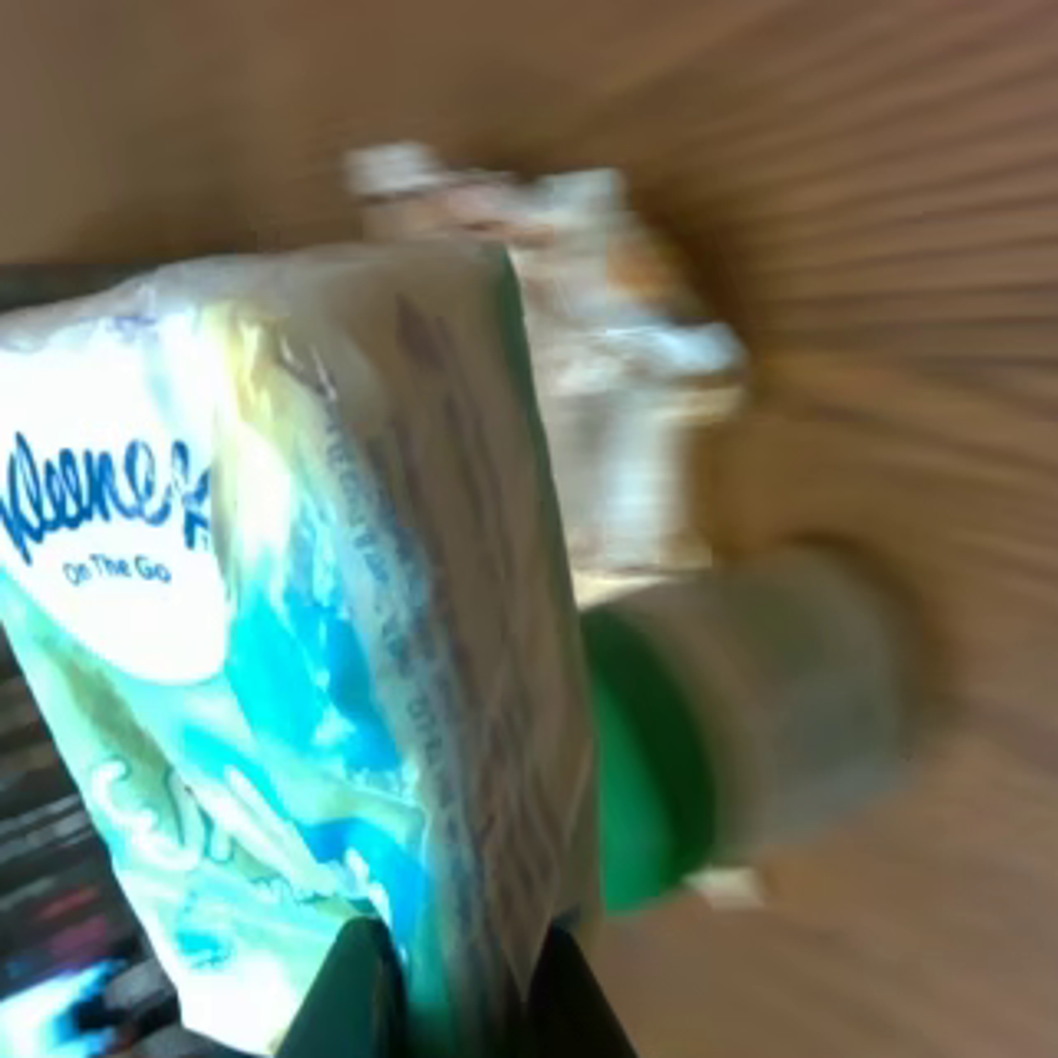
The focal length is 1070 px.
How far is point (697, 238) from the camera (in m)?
0.274
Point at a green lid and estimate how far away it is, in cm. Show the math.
Location: (657, 819)
Endpoints: (644, 634), (662, 890)
Apparent size = sqrt((662 - 644)^2 + (890 - 634)^2) = 257 px
Actual size ≈ 5.1 cm
Depth = focal length * actual size / apparent size = 1070 * 5.1 / 257 = 21.2 cm
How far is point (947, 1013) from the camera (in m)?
0.269
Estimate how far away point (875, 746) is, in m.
0.235
